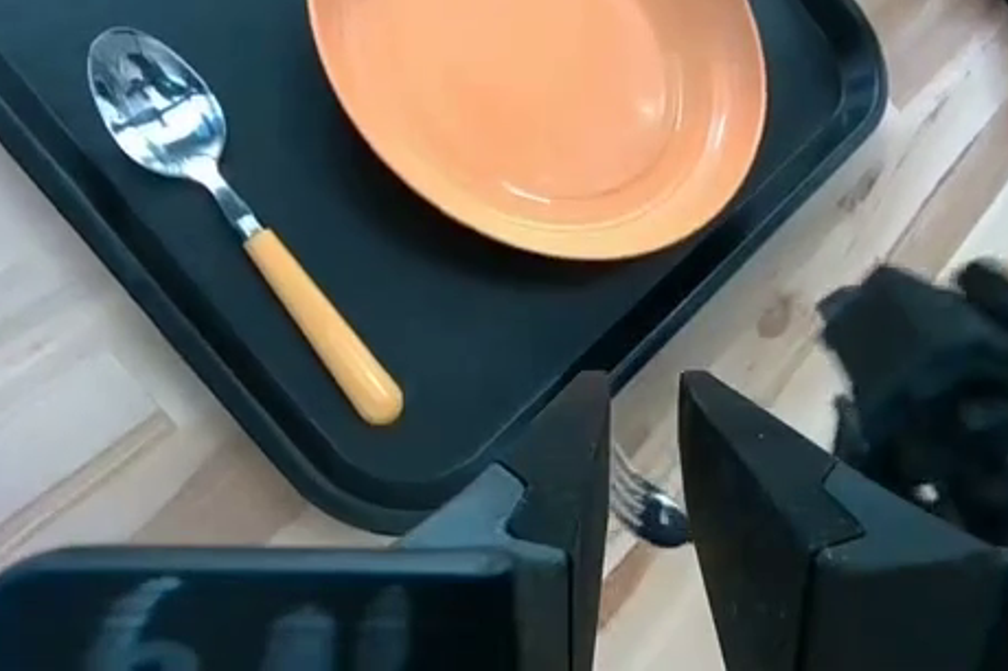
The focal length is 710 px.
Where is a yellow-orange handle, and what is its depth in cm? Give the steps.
Location: (358, 373)
Edges: (254, 234), (393, 420)
Apparent size = sqrt((393 - 254)^2 + (420 - 234)^2) = 232 px
Physical size: about 9.9 cm
Distance from the camera = focal length * physical size / apparent size = 710 * 9.9 / 232 = 30.3 cm
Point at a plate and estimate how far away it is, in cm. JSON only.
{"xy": [529, 12], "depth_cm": 39.1}
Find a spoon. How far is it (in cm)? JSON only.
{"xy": [158, 108], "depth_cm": 29.1}
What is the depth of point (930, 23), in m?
0.56
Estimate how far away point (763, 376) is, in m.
0.41
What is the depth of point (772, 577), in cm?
6.9
